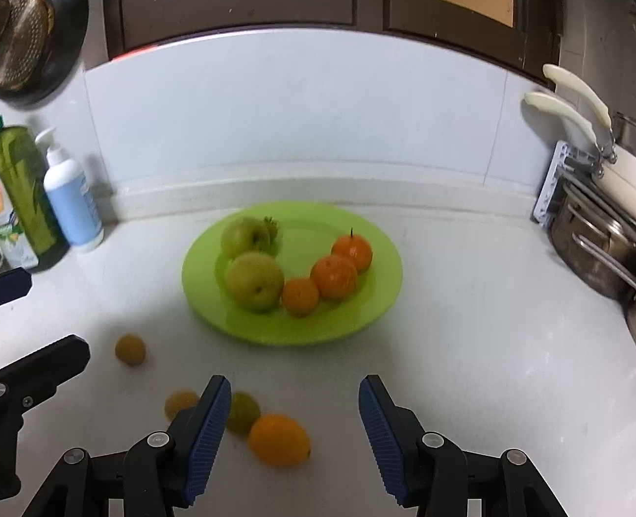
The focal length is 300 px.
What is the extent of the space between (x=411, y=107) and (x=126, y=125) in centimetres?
39.1

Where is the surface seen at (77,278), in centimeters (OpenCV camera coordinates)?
(-31.0, 1.4, 30.1)

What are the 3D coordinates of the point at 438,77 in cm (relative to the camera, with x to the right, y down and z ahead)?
(16.7, -25.4, 34.0)

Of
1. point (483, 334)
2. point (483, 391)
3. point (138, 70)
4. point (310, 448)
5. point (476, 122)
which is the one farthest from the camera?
point (476, 122)

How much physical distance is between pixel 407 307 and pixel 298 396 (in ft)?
0.458

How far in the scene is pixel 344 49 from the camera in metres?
0.315

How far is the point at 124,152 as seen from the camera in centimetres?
35.6

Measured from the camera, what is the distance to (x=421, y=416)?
0.639 ft

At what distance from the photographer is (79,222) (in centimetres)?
31.4

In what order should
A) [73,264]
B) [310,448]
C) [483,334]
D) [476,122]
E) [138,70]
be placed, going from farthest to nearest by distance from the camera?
[476,122] → [73,264] → [138,70] → [483,334] → [310,448]

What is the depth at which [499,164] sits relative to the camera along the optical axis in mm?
424

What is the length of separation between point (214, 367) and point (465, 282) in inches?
10.95

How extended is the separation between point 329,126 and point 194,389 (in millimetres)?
349

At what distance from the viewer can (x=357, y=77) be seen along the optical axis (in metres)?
0.340

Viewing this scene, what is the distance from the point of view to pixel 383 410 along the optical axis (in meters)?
0.084

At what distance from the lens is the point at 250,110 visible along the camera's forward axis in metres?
0.354

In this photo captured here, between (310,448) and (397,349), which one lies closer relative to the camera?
(310,448)

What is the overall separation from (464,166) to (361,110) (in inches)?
7.38

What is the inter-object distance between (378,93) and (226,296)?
1.040ft

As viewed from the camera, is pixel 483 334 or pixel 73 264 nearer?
pixel 483 334

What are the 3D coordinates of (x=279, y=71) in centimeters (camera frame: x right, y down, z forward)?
(-4.3, -23.9, 32.7)

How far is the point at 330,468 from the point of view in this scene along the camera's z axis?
6.41 inches

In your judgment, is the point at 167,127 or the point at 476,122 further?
the point at 476,122
